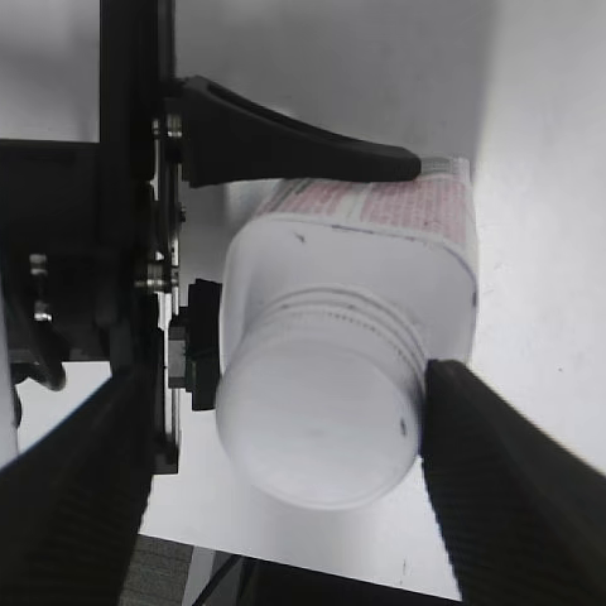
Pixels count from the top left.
Prompt: Determine the vertical component, in the gripper camera image, of the cap at pixel (292, 442)'s offset from the gripper's pointing line.
Response: Down 0.3cm

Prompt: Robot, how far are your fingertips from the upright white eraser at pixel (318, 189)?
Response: I can't tell, because I don't see any upright white eraser.

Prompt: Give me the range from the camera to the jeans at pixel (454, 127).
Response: The camera can't see the jeans from here.

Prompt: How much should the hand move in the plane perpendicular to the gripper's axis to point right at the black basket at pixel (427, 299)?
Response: I can't see the black basket here.

